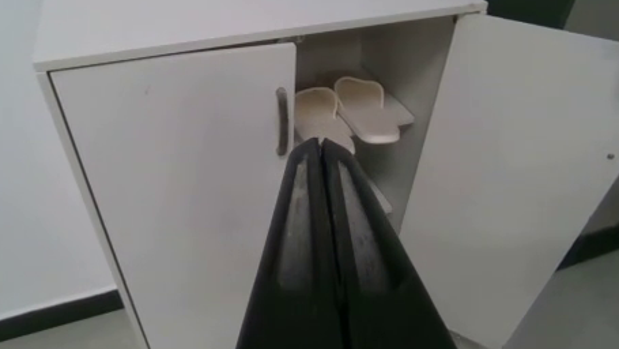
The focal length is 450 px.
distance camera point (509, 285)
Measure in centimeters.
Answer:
80.3 cm
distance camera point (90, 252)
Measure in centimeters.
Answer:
91.6 cm
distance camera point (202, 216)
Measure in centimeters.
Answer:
56.8 cm
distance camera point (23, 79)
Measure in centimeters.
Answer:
66.0 cm
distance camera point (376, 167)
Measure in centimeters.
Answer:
87.6 cm
